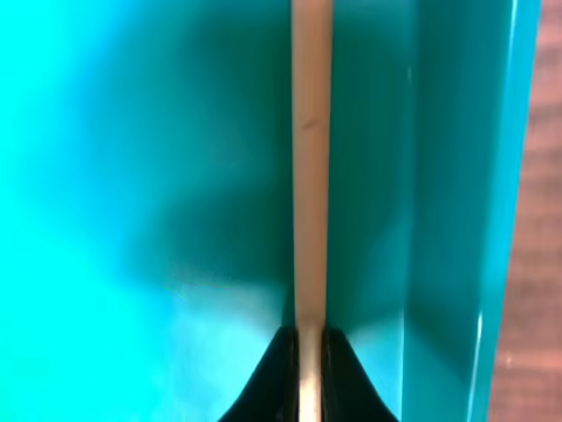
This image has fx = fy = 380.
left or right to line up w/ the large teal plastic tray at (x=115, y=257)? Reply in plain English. Horizontally, the large teal plastic tray at (x=115, y=257) is offset from the gripper to the left.
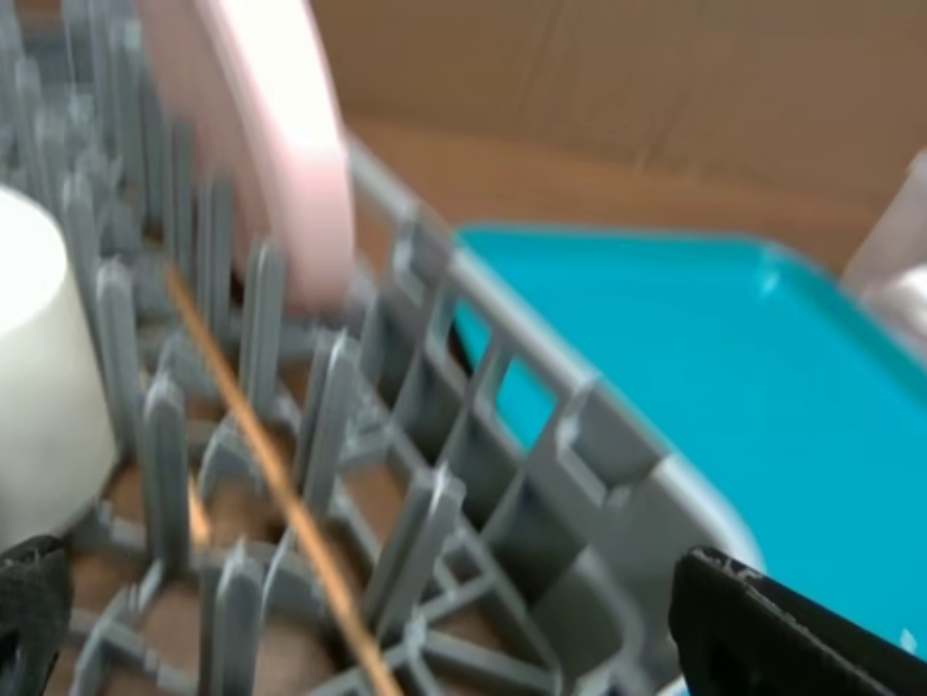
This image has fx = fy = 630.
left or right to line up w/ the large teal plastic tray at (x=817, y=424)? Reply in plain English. Horizontally, the large teal plastic tray at (x=817, y=424) is offset from the gripper to the right.
